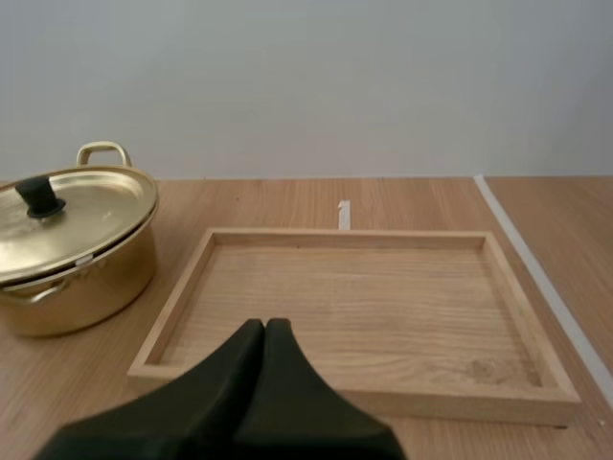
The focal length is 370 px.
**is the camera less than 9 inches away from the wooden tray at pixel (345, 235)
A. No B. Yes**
A.

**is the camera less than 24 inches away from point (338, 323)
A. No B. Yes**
B.

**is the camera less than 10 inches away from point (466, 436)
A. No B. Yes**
B.

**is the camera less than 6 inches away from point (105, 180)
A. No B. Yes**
A.

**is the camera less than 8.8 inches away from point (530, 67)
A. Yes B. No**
B.

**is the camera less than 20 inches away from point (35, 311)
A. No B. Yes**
B.

